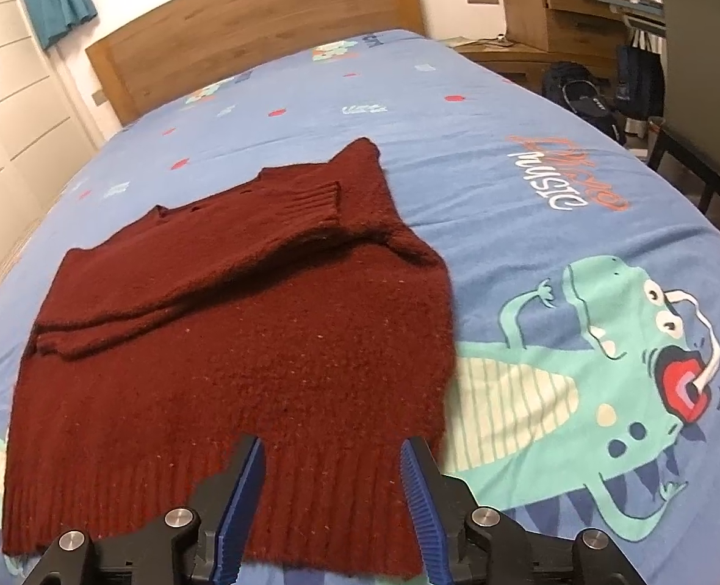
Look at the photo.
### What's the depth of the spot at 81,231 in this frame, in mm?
619 mm

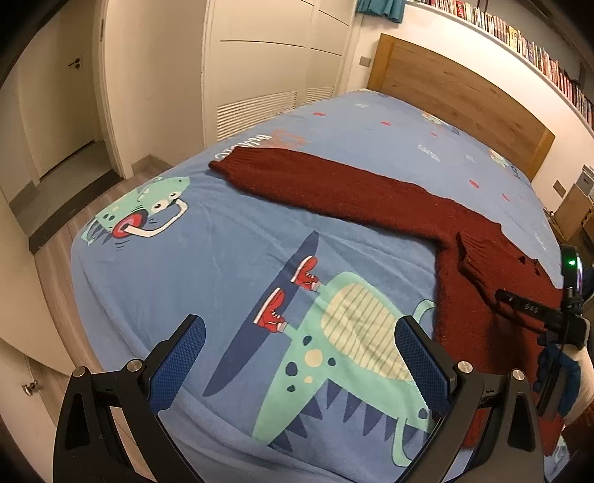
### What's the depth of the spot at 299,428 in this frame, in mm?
151 mm

